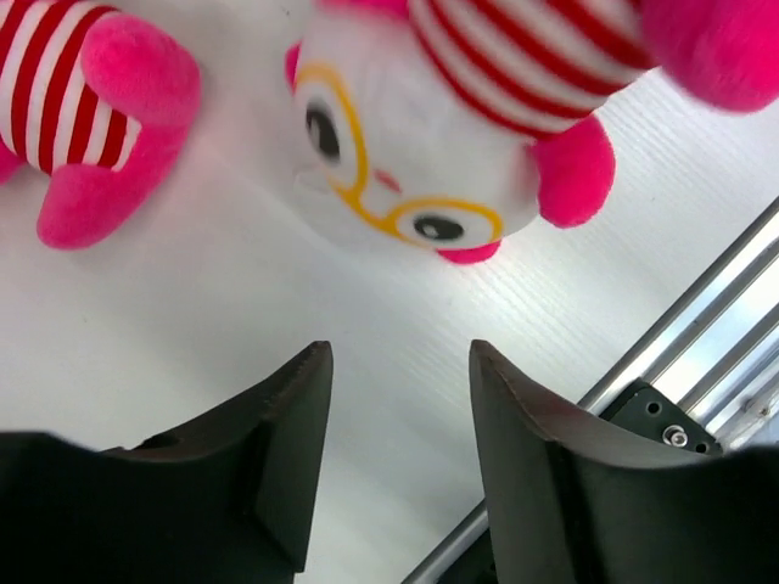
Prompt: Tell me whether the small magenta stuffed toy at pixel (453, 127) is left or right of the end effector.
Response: right

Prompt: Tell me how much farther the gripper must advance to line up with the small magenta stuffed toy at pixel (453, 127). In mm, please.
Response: 65 millimetres

